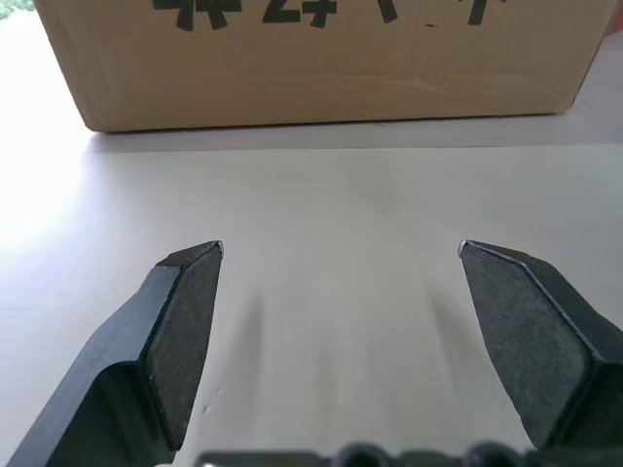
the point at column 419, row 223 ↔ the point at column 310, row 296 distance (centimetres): 6.2
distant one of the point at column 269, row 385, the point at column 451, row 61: point at column 451, row 61
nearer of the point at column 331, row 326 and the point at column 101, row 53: point at column 331, row 326
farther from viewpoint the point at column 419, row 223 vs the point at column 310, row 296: point at column 419, row 223
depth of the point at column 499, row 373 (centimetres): 8.3
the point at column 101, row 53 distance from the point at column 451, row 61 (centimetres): 18.4
